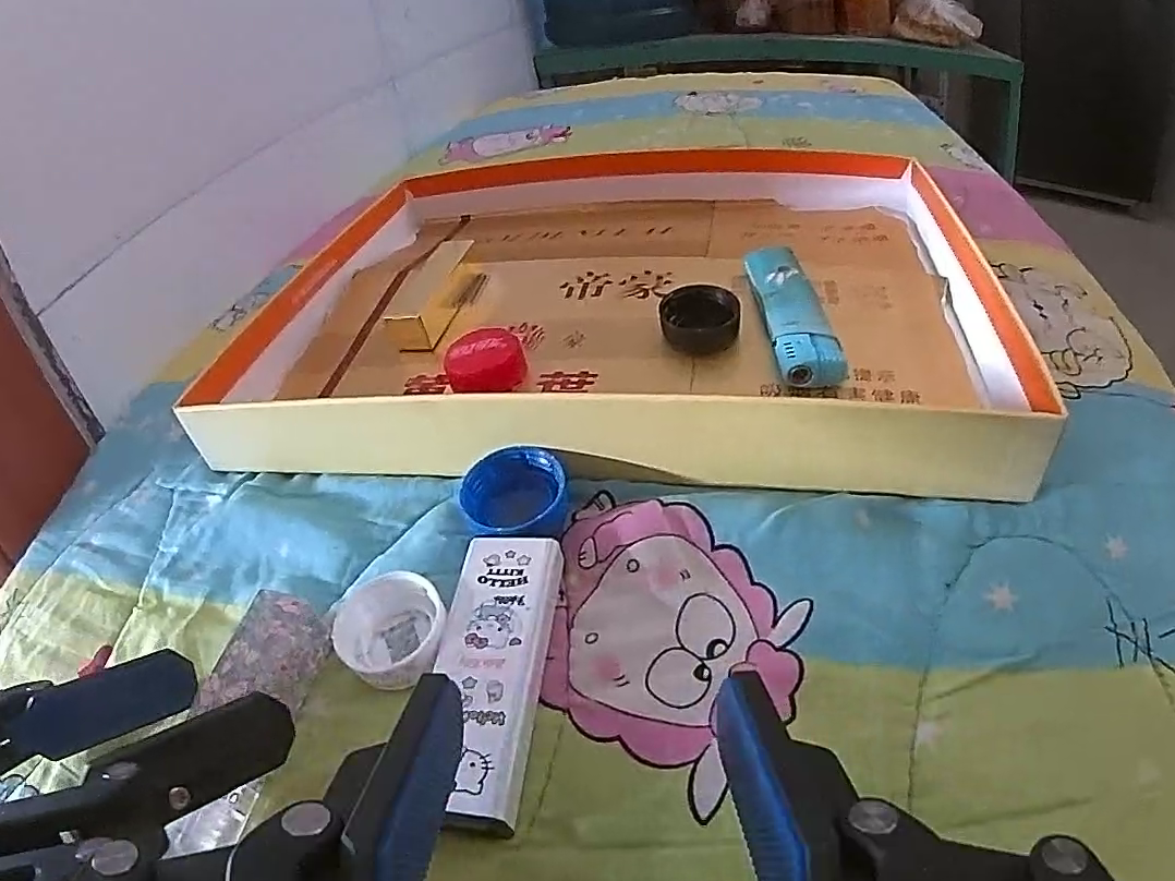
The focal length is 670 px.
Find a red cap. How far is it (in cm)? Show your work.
Position in the image: (483, 361)
Opposite edges: (444, 359), (527, 359)
Size in pixels = 527 - 444 = 83 px
True size ≈ 3.1 cm
Depth = focal length * true size / size in pixels = 670 * 3.1 / 83 = 25.0 cm
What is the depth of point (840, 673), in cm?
14.7
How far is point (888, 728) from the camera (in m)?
0.136
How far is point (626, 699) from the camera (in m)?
0.152
